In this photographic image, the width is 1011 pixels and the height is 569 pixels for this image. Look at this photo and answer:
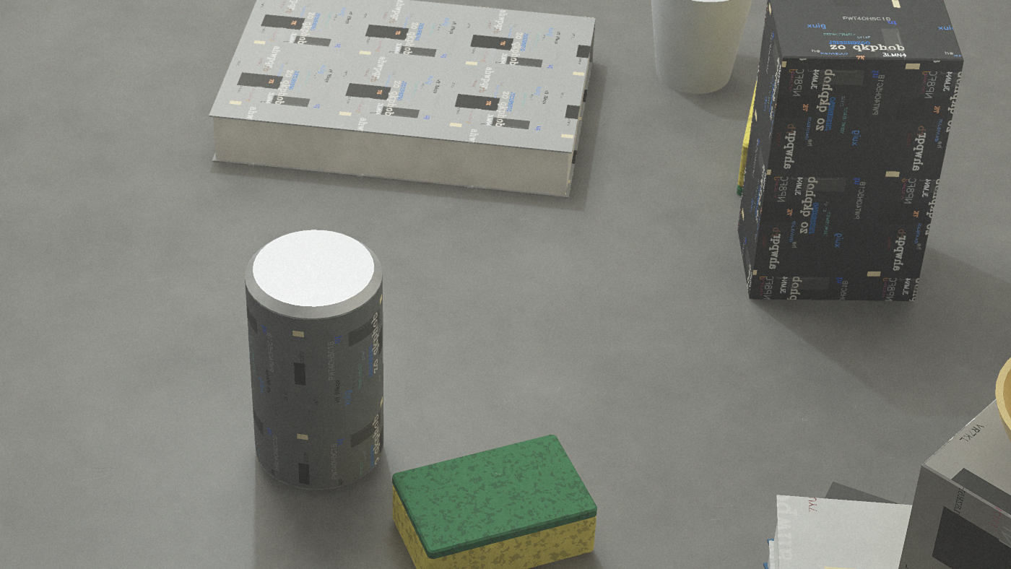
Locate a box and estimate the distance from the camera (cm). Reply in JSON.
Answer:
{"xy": [846, 147], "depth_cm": 112.0}

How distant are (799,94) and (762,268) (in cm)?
11.8

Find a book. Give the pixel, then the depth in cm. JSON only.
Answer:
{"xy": [409, 93], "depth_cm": 127.4}

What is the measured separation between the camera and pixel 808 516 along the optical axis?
0.962m

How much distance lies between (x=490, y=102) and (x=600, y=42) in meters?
0.147

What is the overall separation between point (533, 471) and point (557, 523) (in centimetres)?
3.4

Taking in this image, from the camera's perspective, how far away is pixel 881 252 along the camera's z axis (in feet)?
3.828

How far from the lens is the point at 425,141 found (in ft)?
4.080

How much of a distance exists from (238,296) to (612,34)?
1.172 ft

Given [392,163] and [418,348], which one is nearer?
[418,348]

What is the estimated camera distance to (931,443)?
3.613 ft

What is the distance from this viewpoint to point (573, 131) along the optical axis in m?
1.249

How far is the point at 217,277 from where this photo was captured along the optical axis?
1.187m

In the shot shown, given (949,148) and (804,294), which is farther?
(949,148)

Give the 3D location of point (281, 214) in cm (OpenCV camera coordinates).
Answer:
(-13.2, -4.2, 123.4)

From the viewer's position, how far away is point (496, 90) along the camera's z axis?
4.198 ft

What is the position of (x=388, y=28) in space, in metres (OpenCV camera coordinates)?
(-0.074, -0.163, 1.329)

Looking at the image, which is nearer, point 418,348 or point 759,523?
point 759,523

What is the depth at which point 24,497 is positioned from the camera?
1.050 m
